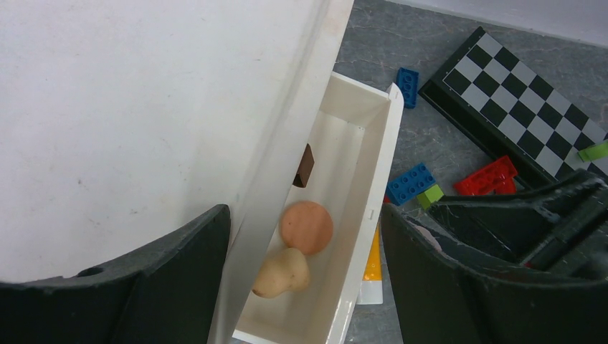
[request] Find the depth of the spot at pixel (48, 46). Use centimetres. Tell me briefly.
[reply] 16.0 cm.
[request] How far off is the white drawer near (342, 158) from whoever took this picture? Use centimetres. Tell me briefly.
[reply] Close to 35.0 cm.
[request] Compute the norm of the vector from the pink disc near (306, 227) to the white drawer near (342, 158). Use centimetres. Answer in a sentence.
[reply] I get 9.0 cm.
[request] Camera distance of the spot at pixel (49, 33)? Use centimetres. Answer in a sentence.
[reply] The camera is 16.2 cm from the spot at pixel (49, 33).
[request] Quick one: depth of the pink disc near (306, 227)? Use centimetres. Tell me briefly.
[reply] Around 31.2 cm.
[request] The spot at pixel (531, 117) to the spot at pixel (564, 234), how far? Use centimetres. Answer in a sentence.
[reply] The distance is about 32.9 cm.
